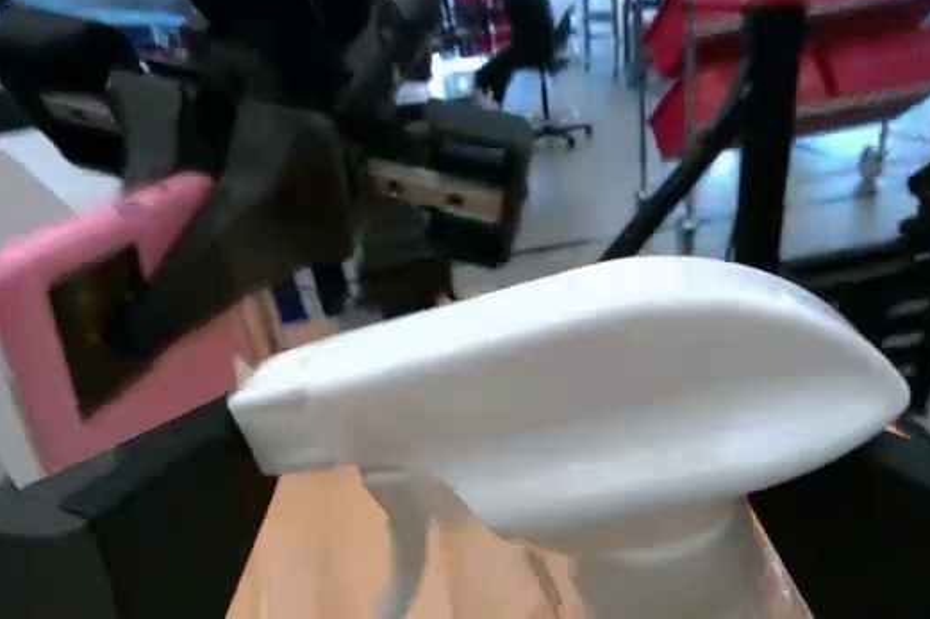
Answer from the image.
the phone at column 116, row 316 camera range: 14.4 centimeters
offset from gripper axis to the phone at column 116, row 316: Left by 9.6 centimeters, up by 0.3 centimeters
